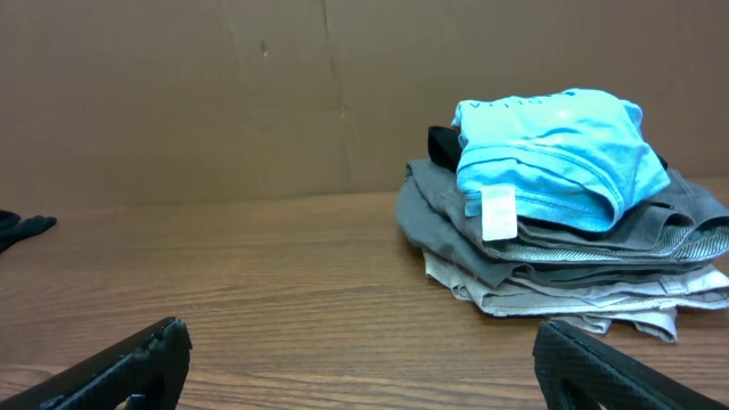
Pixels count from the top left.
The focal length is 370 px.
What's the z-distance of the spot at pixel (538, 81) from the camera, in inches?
~21.4 inches
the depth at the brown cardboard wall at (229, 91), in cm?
~58.7 centimetres
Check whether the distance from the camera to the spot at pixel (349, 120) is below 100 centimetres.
yes
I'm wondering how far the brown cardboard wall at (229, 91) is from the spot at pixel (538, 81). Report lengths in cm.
~47.3 centimetres
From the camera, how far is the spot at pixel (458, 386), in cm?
~28.5 centimetres
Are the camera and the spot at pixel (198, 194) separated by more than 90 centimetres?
no
